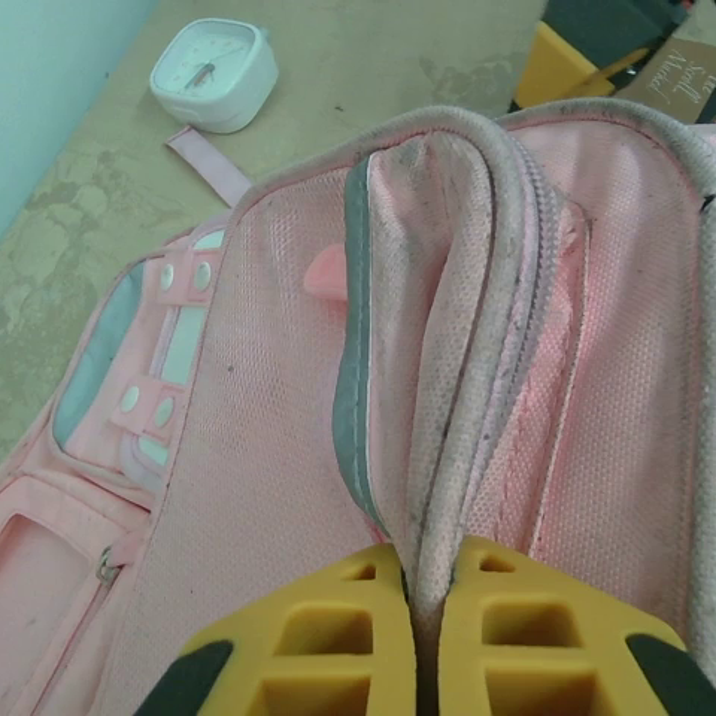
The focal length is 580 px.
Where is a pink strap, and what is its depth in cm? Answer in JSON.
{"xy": [190, 145], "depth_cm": 49.3}
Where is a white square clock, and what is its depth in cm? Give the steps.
Location: (212, 78)
Endpoints: (170, 45), (264, 101)
Size in pixels = √((264 - 170)² + (101 - 45)²) = 109 px
Actual size ≈ 9.6 cm
Distance = focal length × actual size / size in pixels = 580 × 9.6 / 109 = 51.1 cm
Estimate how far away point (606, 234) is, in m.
0.119
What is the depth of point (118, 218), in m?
0.464
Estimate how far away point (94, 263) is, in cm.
44.3
